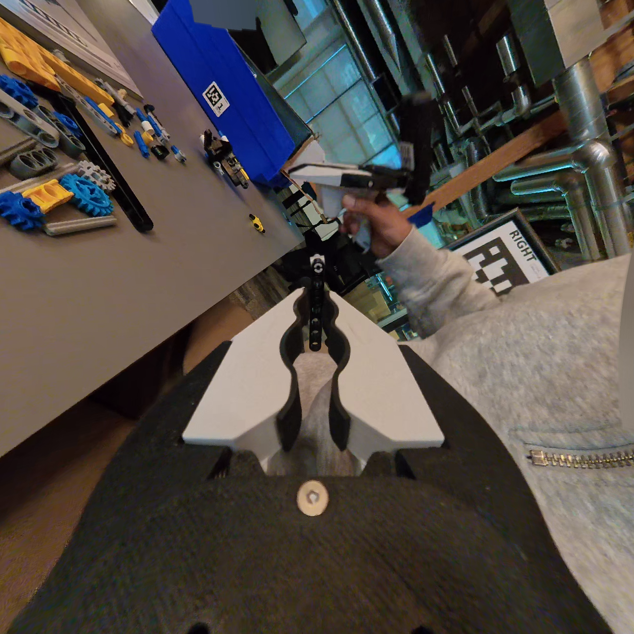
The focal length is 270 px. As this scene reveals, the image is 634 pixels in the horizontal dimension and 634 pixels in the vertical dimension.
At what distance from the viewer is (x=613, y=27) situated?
5.838 ft

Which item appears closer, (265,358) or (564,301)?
(265,358)

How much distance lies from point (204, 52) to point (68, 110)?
0.42 m

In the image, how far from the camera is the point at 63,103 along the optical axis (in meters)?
0.15

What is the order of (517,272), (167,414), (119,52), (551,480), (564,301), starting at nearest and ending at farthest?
(167,414) < (551,480) < (564,301) < (119,52) < (517,272)

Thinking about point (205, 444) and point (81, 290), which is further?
point (81, 290)

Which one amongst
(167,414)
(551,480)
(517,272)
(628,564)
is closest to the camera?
(167,414)

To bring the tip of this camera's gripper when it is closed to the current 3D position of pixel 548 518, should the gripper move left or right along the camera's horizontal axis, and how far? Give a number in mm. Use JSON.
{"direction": "right", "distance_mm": 115}

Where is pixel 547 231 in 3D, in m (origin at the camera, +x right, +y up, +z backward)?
(2.603, 0.966, -2.997)

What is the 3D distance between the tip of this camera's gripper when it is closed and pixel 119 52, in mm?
354

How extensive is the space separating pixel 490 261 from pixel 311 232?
1.82 metres

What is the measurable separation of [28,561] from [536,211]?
3943mm

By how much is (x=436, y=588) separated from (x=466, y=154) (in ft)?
14.87

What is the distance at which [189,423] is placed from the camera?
6.8 centimetres

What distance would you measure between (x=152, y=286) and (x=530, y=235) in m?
0.86

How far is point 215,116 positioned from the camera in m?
0.47

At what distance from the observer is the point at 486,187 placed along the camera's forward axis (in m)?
3.56

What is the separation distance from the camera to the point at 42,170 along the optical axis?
11.9 centimetres

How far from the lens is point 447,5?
10.394 feet

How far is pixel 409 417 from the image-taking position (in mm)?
69

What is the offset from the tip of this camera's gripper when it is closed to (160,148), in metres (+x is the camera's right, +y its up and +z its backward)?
(-0.134, 0.130, -0.075)

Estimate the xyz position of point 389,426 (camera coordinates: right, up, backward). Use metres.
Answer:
(0.018, -0.028, -0.067)

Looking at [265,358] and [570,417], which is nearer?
[265,358]

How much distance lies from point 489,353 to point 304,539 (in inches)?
8.78

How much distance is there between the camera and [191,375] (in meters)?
0.08

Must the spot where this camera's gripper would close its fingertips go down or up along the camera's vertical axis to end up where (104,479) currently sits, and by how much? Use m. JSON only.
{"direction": "down", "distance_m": 0.049}

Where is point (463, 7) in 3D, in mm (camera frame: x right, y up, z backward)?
(1645, 3481, -2994)
